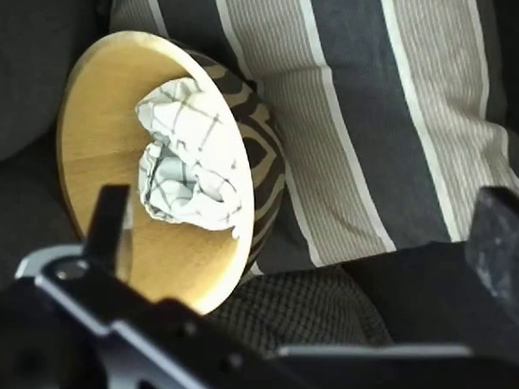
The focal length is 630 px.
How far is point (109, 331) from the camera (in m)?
0.10
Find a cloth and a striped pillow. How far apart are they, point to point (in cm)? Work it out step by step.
Cloth: at (189, 159), depth ~ 72.4 cm
Striped pillow: at (334, 6), depth ~ 66.2 cm
Difference in the image plane ~ 22.2 cm
Depth difference = 72.4 - 66.2 = 6.2 cm
Total distance = sqrt(difference in the image plane**2 + depth difference**2) = sqrt(22.2**2 + 6.2**2) = 23.0 cm
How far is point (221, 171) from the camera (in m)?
0.68
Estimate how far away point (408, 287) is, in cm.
88.8
